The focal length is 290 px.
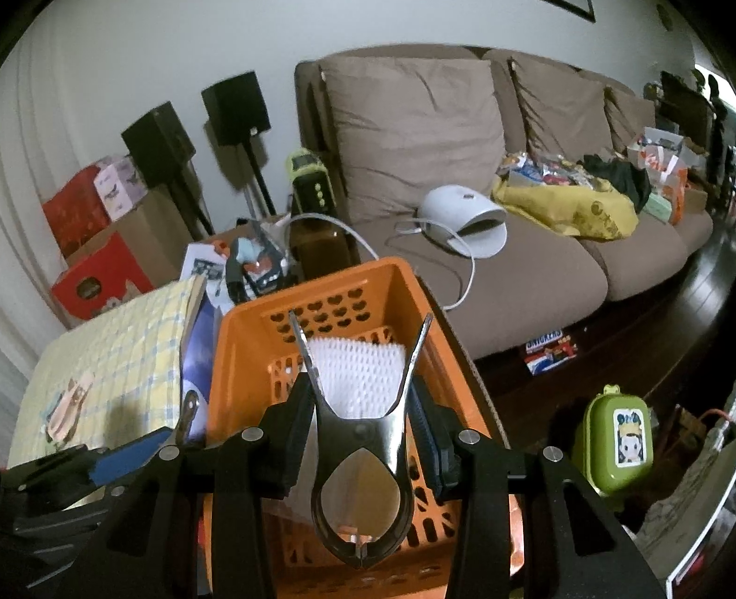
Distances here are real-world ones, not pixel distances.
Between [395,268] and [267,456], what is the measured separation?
284 millimetres

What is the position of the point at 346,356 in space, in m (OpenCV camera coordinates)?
(-0.024, 0.064, 0.321)

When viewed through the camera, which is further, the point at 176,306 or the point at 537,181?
the point at 537,181

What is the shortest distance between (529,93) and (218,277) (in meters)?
1.177

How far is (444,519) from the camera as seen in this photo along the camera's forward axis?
0.647 feet

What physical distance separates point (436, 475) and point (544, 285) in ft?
1.855

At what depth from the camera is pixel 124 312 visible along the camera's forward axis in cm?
34.7

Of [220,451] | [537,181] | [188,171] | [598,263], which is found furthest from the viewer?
[188,171]

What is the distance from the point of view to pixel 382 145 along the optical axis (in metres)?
0.680

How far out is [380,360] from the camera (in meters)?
0.314

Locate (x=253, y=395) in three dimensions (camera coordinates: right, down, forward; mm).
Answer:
(-137, 115, 313)

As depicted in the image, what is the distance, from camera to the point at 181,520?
44 millimetres

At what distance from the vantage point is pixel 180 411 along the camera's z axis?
218 mm

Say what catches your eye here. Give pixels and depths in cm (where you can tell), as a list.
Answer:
- green lunch box (616, 439)
- brown sofa (413, 135): 68.4 cm

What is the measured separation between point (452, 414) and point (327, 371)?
0.777 ft

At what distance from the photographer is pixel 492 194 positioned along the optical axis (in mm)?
738

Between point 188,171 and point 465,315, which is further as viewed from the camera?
point 188,171

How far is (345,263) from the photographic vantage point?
1.403ft
